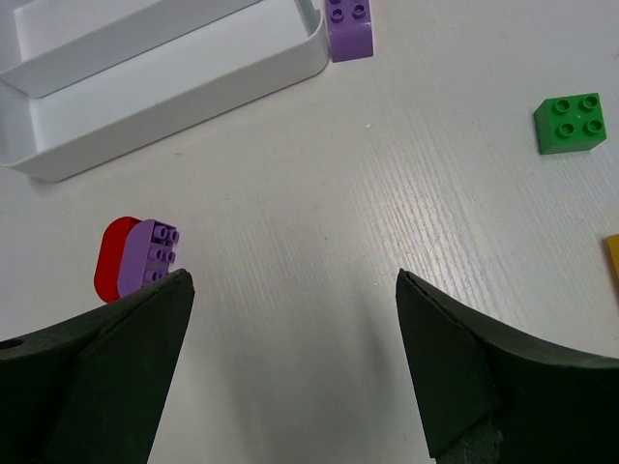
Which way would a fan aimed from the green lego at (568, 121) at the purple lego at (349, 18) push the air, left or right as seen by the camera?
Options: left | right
left
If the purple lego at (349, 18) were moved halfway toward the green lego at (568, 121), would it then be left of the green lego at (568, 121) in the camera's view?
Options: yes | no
yes
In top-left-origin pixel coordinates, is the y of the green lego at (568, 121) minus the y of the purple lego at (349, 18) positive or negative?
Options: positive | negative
positive
